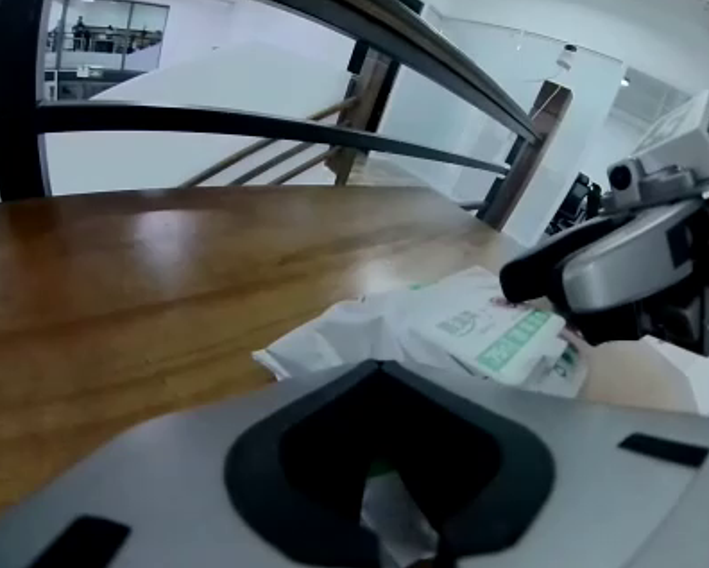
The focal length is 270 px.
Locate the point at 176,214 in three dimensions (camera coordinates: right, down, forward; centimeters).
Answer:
(-15.5, -5.5, 20.5)

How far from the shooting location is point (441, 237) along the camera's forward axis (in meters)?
0.34

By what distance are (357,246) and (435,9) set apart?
4415 millimetres

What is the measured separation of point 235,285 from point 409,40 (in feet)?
1.48

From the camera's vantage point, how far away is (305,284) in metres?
0.20

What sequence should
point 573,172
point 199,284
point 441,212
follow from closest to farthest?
point 199,284
point 441,212
point 573,172

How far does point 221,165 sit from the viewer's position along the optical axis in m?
1.62

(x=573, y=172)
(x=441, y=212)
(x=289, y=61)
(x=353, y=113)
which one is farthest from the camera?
(x=573, y=172)

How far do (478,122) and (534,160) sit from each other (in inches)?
91.38

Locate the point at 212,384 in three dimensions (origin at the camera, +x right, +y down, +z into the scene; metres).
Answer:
(-0.069, 0.051, 0.125)

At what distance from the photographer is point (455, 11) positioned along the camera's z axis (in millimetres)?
2408

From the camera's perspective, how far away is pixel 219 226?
0.700 ft

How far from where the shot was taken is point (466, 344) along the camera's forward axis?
13.9 centimetres

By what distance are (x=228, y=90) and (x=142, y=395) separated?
1.92 m

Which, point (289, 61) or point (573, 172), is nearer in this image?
point (289, 61)

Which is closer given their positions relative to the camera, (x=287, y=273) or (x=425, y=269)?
(x=287, y=273)

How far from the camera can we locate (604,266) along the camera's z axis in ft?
0.29

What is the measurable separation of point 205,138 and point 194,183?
30.8 cm

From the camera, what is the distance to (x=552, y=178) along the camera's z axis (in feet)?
7.93

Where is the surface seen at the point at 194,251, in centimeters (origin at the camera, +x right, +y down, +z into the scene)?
(-11.8, -2.0, 18.3)

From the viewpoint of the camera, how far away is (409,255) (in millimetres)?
278

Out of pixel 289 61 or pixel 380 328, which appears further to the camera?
pixel 289 61

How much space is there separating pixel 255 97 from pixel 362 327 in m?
1.97
